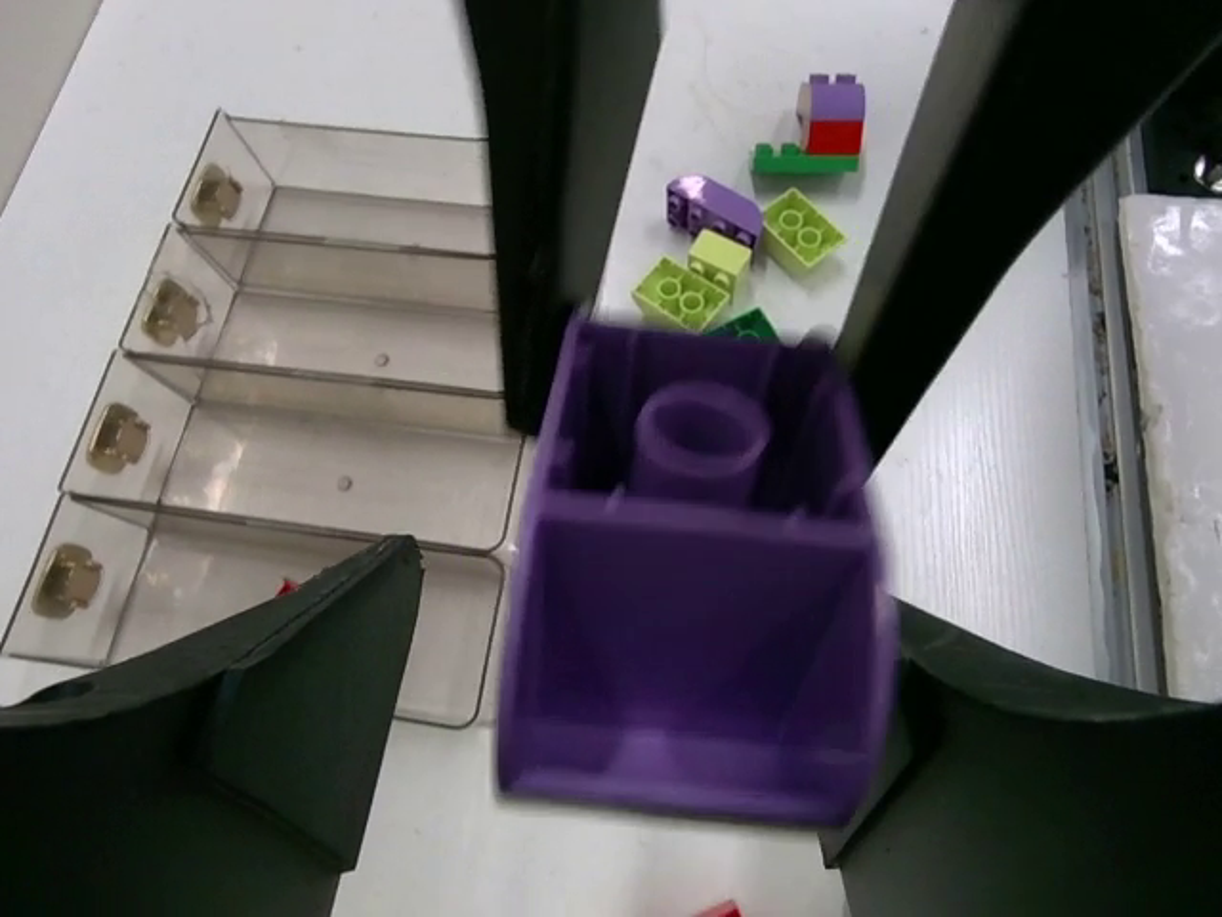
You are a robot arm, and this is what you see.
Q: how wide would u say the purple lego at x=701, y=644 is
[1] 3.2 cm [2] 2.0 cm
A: [1]
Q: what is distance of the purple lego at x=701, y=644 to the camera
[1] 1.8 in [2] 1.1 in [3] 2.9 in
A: [3]
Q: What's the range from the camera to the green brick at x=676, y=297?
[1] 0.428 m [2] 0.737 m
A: [1]
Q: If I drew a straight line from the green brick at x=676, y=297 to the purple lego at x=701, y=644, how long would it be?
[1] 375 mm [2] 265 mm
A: [1]
